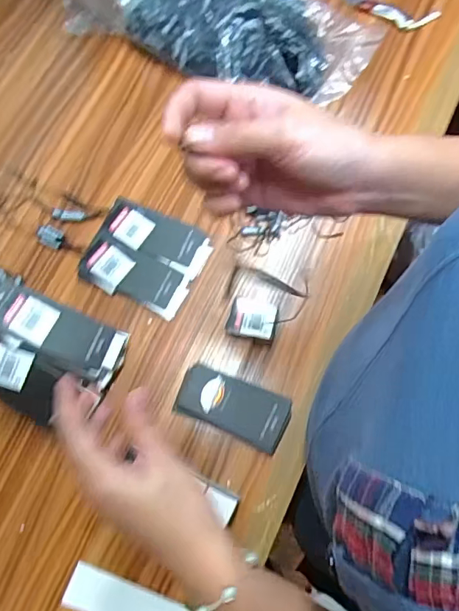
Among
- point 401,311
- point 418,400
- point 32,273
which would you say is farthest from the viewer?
point 32,273

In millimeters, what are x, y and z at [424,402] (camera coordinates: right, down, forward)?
(91, 45, 214)

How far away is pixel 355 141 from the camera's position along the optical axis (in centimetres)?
26.2

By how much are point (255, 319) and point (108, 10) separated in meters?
0.448

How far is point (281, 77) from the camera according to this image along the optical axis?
56.8cm

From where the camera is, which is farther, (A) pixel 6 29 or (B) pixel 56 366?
(A) pixel 6 29

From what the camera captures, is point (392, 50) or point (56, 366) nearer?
point (56, 366)

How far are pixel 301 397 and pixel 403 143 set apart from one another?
0.954ft

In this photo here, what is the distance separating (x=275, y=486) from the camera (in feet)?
1.556

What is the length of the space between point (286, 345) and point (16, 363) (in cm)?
26.9

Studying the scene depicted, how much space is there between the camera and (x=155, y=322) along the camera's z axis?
20.73 inches

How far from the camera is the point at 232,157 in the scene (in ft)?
0.865

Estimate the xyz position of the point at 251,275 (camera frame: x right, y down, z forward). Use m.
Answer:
(0.025, -0.033, 0.524)

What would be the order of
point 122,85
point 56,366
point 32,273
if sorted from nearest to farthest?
point 56,366 → point 32,273 → point 122,85

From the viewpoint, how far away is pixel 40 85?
0.619 meters

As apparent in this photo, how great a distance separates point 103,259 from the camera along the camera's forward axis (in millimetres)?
536

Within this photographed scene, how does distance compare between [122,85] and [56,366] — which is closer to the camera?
[56,366]

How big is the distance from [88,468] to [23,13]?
61.0 centimetres

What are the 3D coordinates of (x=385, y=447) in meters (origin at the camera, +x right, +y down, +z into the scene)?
(0.075, 0.068, 0.220)

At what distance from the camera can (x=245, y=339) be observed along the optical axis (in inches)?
20.18

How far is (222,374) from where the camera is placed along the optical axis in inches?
19.68

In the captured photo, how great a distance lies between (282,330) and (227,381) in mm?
83

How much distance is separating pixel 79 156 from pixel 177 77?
15.9 centimetres
